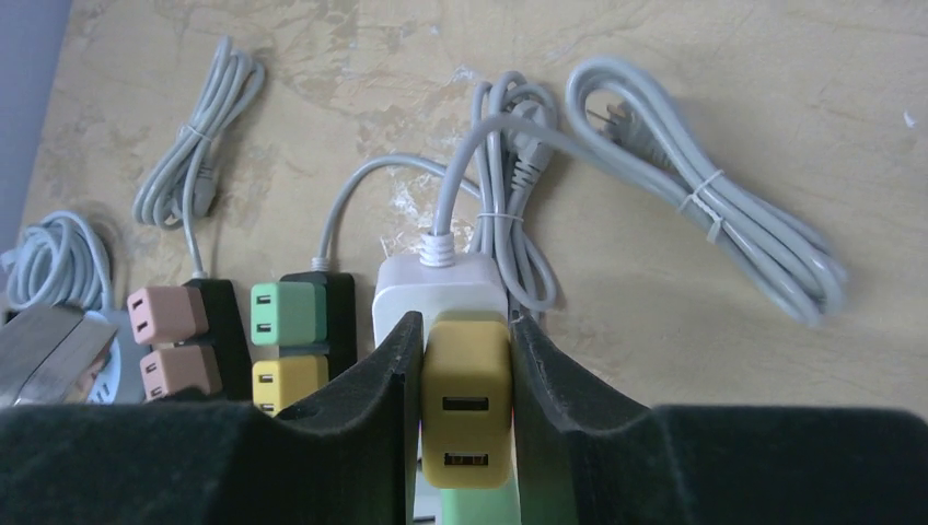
Prompt: If the green plug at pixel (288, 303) stays put, does the yellow adapter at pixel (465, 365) need a nudge closer to the camera or farther from the camera to meet it?
a: farther b: closer
Response: a: farther

Prompt: in this photo, which way does the yellow adapter have to slide to end up at the green plug: right or left?
a: right b: left
Response: b: left

Prompt: Robot gripper fingers open to 3 centimeters: is the green plug too wide to fit between them?
a: No b: Yes
Response: b: Yes

